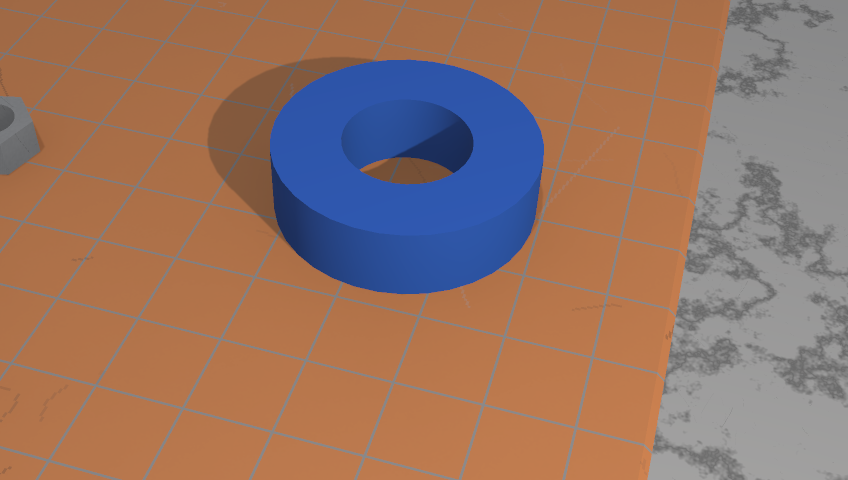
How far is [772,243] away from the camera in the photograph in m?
1.480

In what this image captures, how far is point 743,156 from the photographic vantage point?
160.3 cm

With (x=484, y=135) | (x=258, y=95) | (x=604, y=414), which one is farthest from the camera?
(x=258, y=95)

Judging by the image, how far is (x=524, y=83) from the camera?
0.328 meters

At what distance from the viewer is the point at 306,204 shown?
0.260m

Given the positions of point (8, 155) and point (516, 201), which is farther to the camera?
point (8, 155)

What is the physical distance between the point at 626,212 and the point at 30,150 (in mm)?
153

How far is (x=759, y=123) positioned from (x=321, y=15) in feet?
4.624

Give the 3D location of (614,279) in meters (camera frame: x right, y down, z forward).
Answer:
(0.045, 0.009, 0.274)

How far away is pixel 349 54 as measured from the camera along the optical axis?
13.18 inches

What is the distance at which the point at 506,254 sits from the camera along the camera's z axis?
0.274 meters

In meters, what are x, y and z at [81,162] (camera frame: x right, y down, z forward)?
(-0.088, -0.020, 0.297)

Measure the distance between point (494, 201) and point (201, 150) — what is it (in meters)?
0.085

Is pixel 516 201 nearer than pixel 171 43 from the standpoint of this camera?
Yes

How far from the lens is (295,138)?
27.7cm

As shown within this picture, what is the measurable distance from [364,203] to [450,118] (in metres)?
0.040

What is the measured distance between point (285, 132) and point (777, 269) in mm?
1264

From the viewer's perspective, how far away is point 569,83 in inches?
12.94

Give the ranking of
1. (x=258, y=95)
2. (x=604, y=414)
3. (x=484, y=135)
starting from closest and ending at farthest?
(x=604, y=414) → (x=484, y=135) → (x=258, y=95)

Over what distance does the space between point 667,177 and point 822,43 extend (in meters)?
1.635

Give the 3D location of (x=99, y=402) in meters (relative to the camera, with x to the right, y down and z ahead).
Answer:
(-0.068, 0.034, 0.242)

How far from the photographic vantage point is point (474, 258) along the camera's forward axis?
26.5 centimetres

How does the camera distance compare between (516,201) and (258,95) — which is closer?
(516,201)
